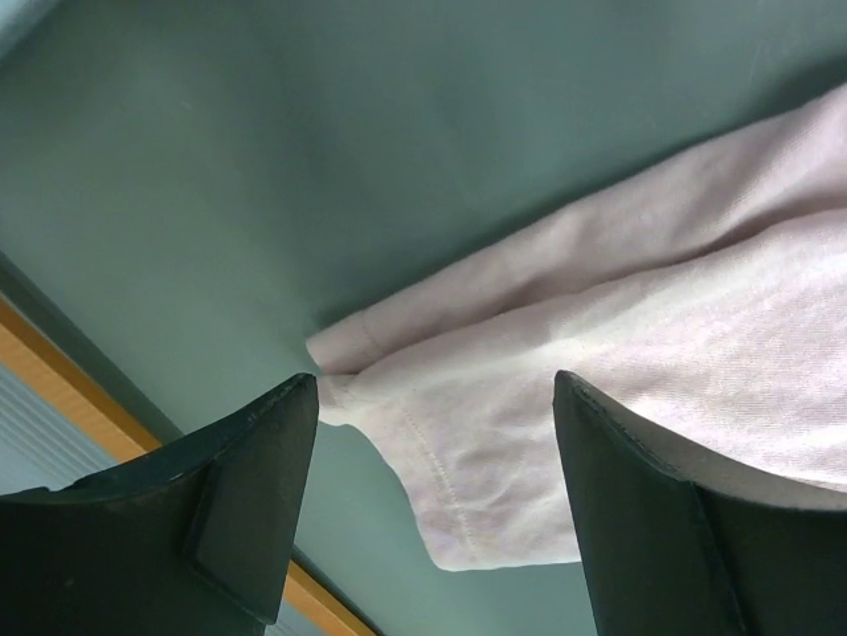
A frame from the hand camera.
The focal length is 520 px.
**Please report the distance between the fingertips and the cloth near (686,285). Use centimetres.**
8 centimetres.

